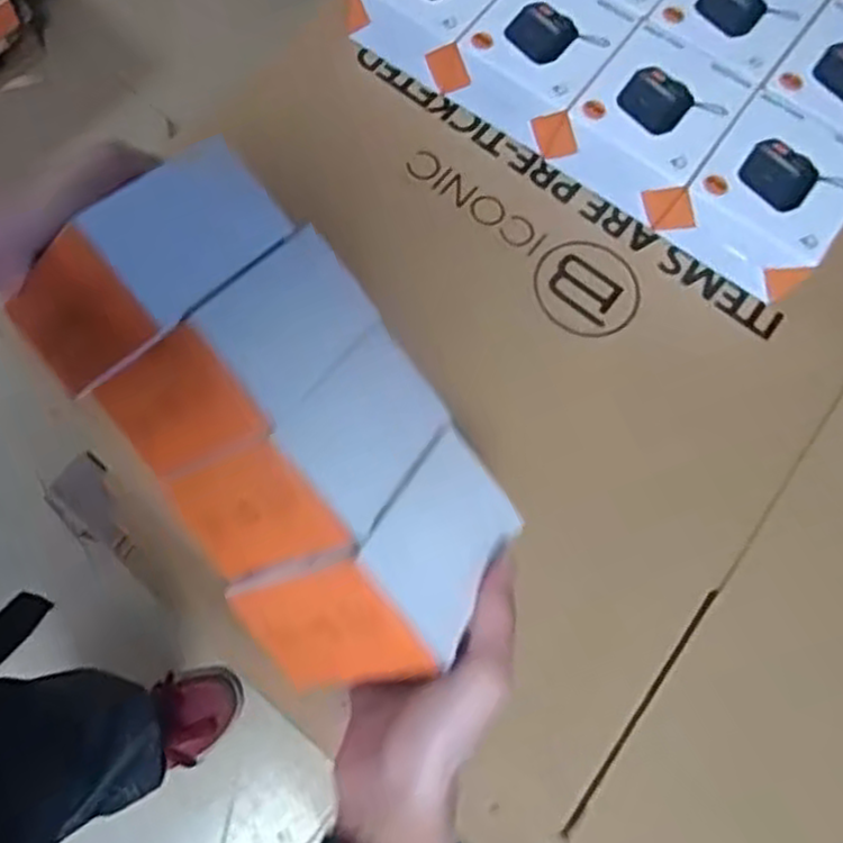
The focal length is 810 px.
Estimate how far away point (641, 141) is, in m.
0.584
